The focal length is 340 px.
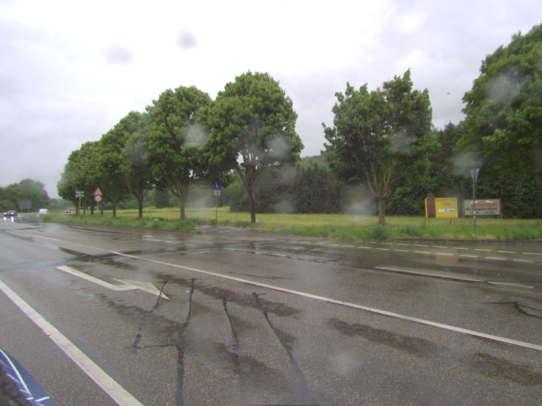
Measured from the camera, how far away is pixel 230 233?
19933 millimetres

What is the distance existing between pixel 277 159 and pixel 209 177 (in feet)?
26.2

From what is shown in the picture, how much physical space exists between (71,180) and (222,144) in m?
36.2

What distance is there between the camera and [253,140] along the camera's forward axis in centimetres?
2518

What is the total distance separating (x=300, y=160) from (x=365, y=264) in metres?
8.50

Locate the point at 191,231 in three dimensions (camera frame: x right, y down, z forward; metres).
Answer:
(-4.84, 1.68, 20.76)

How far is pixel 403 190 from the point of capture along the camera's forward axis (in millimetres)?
43016

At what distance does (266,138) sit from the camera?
2179 centimetres

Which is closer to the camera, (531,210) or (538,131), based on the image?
(538,131)

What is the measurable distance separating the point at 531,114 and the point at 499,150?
302cm

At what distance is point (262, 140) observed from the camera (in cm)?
2240

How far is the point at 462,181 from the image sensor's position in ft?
132

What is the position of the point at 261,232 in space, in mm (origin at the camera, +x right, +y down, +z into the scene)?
(-534, 1694, 19638)

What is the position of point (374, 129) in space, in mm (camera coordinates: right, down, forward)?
(5898, -4062, 19090)

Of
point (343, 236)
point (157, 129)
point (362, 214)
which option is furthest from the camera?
point (362, 214)

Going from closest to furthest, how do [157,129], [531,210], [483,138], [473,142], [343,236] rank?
[343,236] → [483,138] → [473,142] → [157,129] → [531,210]

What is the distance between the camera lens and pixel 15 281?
6950 millimetres

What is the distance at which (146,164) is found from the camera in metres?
29.3

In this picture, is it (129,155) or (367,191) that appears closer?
(367,191)

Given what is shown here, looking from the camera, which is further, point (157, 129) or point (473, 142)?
point (157, 129)

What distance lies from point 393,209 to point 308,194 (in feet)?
59.8

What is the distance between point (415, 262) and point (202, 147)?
15.0 m

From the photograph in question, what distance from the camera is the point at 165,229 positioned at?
2232 centimetres
